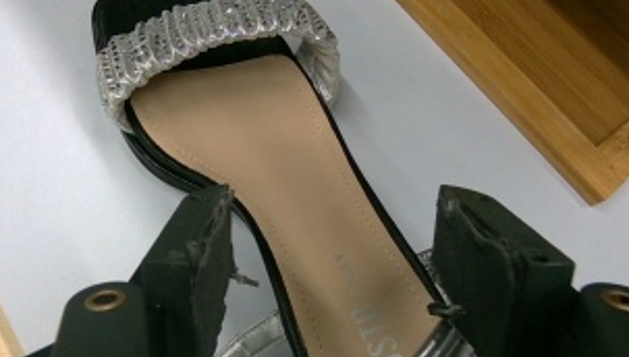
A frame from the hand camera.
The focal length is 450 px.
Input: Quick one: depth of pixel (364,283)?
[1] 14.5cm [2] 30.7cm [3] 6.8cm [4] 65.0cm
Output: 1
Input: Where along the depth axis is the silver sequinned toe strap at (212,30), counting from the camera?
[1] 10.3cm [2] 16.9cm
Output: 2
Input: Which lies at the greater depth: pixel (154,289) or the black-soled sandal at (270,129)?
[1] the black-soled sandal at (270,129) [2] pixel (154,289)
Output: 1
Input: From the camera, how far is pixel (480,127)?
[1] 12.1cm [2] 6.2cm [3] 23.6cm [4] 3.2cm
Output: 3
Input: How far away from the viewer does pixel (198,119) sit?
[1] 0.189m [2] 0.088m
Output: 1
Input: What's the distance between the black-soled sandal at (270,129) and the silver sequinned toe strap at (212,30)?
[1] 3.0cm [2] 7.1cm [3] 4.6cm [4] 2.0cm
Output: 3
